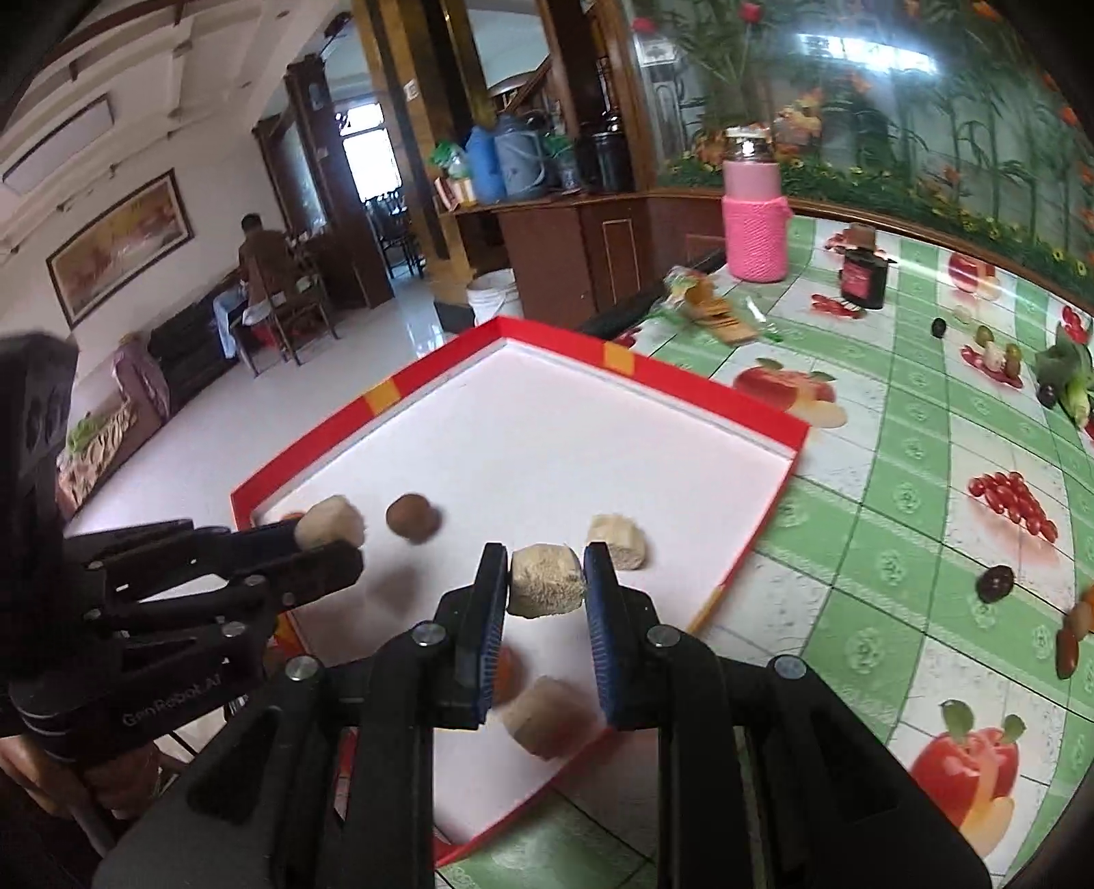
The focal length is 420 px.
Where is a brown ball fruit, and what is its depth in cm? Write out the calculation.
Position in the image: (411, 517)
Endpoints: (395, 500), (430, 536)
Apparent span = √((430 − 395)² + (536 − 500)²) = 50 px
True span ≈ 2.6 cm
Depth = focal length × true span ÷ apparent span = 420 × 2.6 ÷ 50 = 21.8 cm
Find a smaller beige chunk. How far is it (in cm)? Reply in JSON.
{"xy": [548, 581], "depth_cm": 10.8}
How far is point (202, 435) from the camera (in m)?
2.231
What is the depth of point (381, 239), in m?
3.553
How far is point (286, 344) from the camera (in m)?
2.694
